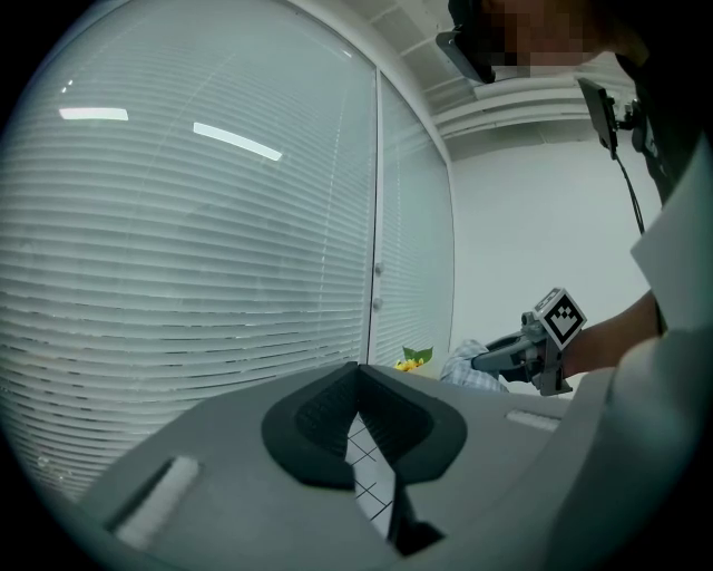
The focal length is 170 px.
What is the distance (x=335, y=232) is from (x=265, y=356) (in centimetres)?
32.5

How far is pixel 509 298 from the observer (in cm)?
111.7

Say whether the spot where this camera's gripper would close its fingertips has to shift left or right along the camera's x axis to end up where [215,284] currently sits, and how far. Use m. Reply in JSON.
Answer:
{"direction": "left", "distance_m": 0.243}

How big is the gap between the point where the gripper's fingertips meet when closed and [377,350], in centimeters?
44.9

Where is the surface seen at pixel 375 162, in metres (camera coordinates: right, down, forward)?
(0.066, -0.433, 0.524)

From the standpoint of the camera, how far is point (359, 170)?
47.0 centimetres

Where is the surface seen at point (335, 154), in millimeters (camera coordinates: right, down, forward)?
(-61, -362, 403)

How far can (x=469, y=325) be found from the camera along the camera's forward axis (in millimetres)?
1288

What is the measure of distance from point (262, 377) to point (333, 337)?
0.191 meters

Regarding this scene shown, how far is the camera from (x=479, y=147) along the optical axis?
1.328 metres

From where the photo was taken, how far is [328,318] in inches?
15.80

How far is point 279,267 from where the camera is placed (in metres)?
0.313

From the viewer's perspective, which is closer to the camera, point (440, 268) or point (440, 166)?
point (440, 268)

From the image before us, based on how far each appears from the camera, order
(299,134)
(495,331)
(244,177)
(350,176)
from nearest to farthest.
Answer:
(244,177) < (299,134) < (350,176) < (495,331)

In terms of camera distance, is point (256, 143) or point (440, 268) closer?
point (256, 143)

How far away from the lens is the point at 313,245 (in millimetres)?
370

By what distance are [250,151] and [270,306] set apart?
1.029 feet

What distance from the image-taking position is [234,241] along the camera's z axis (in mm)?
250

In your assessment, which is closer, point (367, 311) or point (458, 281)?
point (367, 311)

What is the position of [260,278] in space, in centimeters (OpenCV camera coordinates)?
(-18.1, -0.9, 28.7)

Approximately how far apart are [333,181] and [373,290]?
0.324m

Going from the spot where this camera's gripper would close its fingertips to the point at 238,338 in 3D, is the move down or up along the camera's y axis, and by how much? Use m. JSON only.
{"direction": "down", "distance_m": 0.046}

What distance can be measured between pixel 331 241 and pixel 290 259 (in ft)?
0.389

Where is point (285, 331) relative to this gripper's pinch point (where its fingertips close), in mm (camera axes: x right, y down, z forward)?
(-156, 48, 214)

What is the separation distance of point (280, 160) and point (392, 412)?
1.442ft

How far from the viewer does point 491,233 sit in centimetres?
125.0

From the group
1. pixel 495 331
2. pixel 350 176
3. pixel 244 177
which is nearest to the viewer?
pixel 244 177
